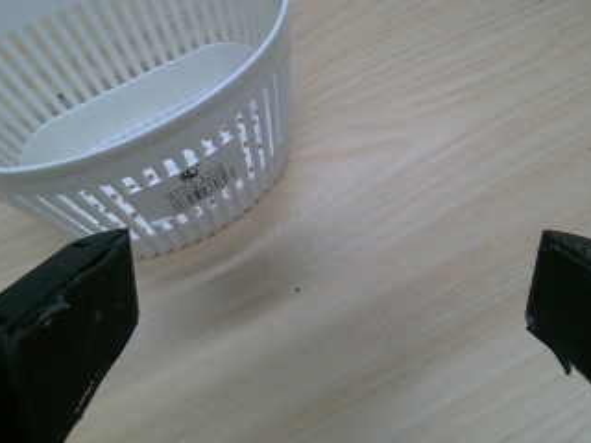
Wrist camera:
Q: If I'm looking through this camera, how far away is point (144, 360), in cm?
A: 20.0 centimeters
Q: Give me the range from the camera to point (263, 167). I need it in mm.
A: 208 millimeters
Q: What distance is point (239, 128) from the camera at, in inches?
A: 6.4 inches
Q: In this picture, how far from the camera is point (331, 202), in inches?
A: 9.1 inches
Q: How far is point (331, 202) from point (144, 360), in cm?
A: 13.0 centimeters
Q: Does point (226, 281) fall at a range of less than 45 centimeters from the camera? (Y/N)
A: Y
